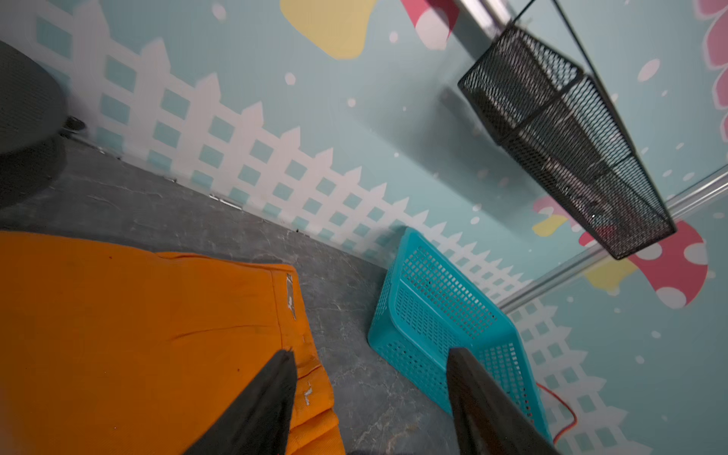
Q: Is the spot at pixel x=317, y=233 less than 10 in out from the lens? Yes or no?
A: No
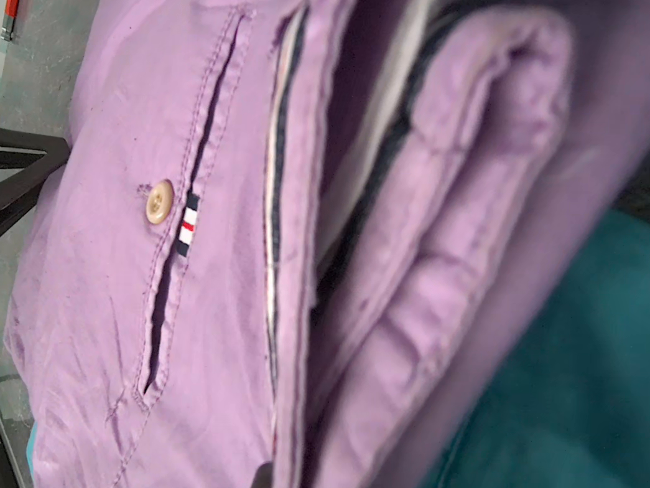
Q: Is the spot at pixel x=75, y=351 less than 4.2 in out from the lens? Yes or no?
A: No
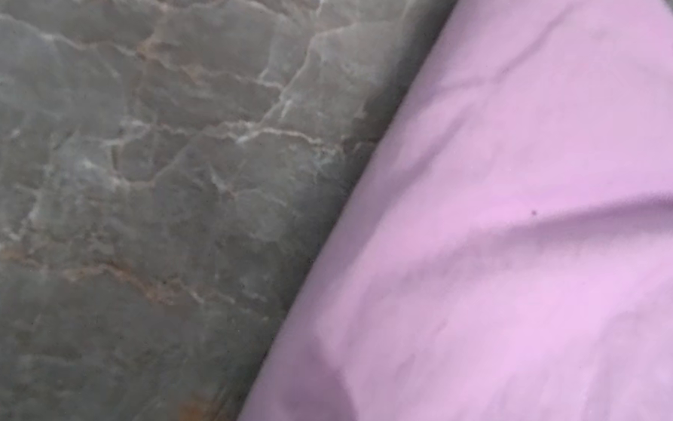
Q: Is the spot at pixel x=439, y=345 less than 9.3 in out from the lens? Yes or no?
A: Yes
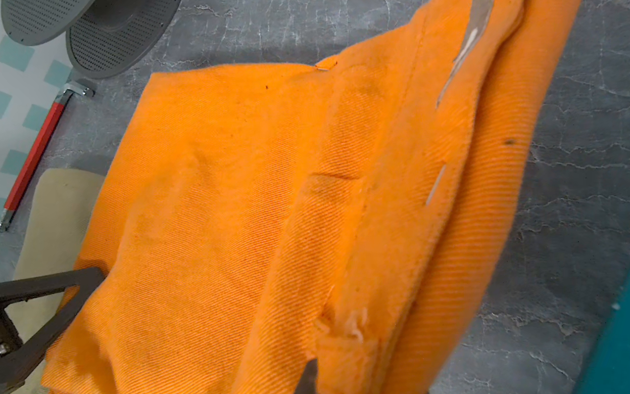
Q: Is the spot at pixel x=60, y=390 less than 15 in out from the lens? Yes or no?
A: Yes
